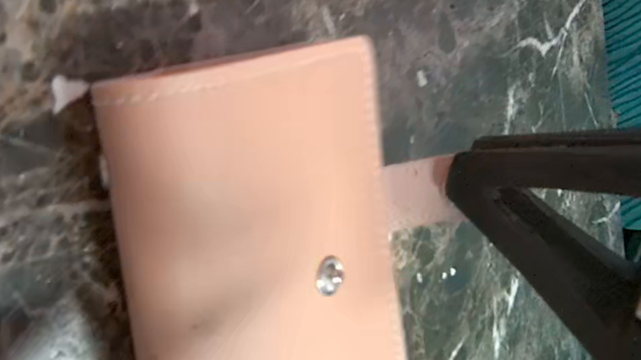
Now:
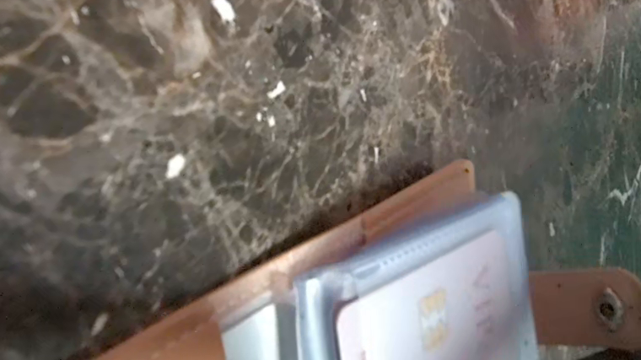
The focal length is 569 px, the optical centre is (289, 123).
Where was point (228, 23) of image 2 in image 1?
out of view
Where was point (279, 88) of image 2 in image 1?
out of view
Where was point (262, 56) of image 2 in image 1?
out of view
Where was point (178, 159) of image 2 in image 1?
out of view
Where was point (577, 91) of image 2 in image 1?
out of view
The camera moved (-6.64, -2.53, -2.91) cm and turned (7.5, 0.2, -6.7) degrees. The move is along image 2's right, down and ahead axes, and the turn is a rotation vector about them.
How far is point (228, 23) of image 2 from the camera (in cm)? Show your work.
Same point in image 1: out of view, so can't triangulate
Estimated depth: about 10.7 cm
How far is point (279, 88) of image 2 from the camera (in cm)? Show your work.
Same point in image 1: out of view, so can't triangulate
Estimated depth: about 11.7 cm
